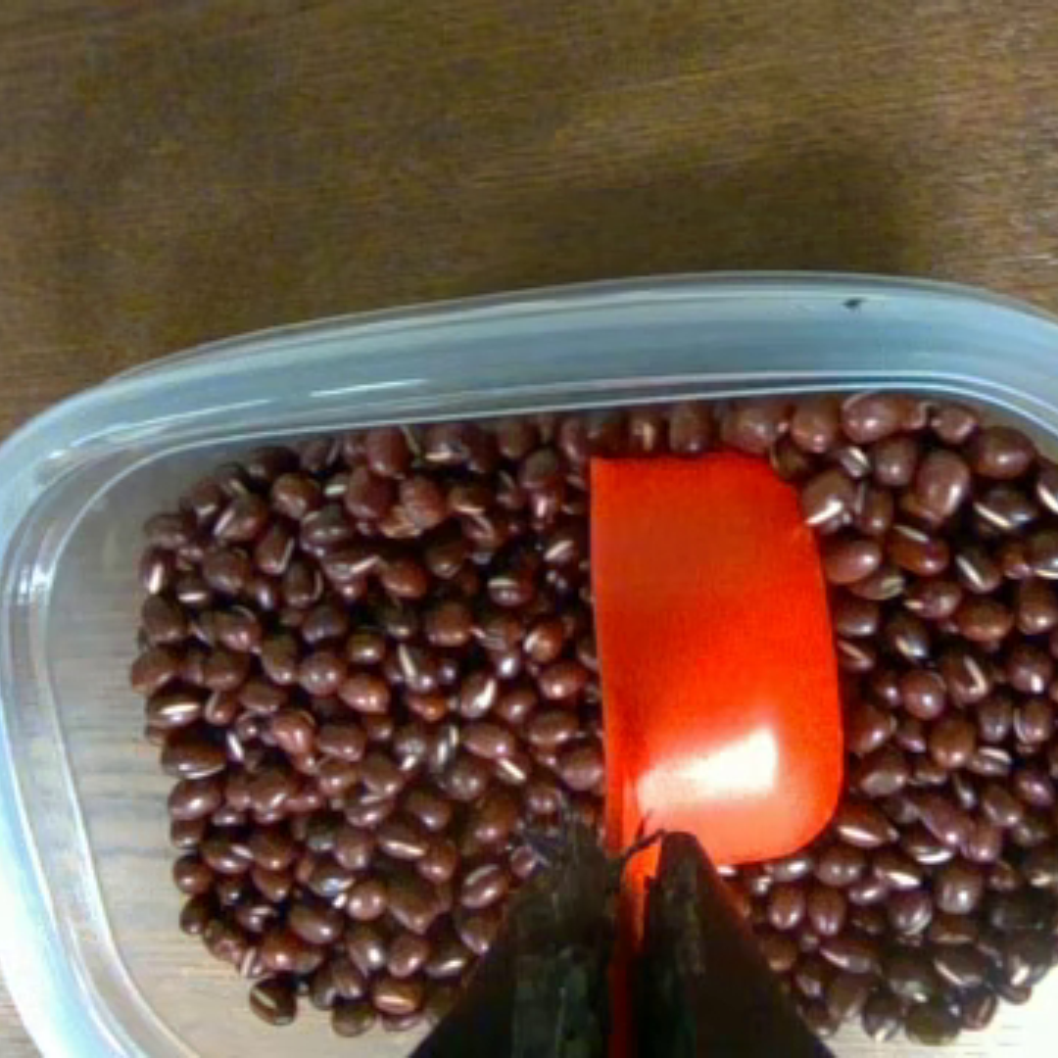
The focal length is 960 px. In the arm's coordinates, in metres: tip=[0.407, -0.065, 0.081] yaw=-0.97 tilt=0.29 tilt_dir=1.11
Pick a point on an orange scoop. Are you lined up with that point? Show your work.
Orange scoop: pixel (718, 662)
Going straight down, the gripper lands at: (663, 793)
Offset right in the image ≈ 0.006 m
Offset up in the image ≈ 0.014 m
Image right, in the arm's axes = (cos(yaw), sin(yaw)) = (cos(-0.97), sin(-0.97)) = (0.565, -0.825)
Image up, in the arm's axes = (-sin(yaw), cos(yaw)) = (0.825, 0.565)
Move = offset right × image right + offset up × image up = 0.006 × (0.565, -0.825) + 0.014 × (0.825, 0.565) = (0.015, 0.003) m
Target = tip + move = (0.407, -0.065) + (0.015, 0.003) = (0.422, -0.062) m
Distance to move = √(0.015² + 0.003²) = 0.015 m
Lined up (within 0.02 m)? 0.015 < 0.02, so yes
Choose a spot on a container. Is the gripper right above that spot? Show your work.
Container: pixel (697, 336)
Going straight down, the gripper lands at: (663, 793)
Offset right in the image ≈ 0.004 m
Offset up in the image ≈ 0.053 m
Image right, in the arm's axes = (cos(yaw), sin(yaw)) = (cos(-0.97), sin(-0.97)) = (0.565, -0.825)
Image up, in the arm's axes = (-sin(yaw), cos(yaw)) = (0.825, 0.565)
Move = offset right × image right + offset up × image up = 0.004 × (0.565, -0.825) + 0.053 × (0.825, 0.565) = (0.046, 0.027) m
Target = tip + move = (0.407, -0.065) + (0.046, 0.027) = (0.453, -0.038) m
Distance to move = √(0.046² + 0.027²) = 0.053 m
Lined up (within 0.02 m)? 0.053 ≥ 0.02, so no
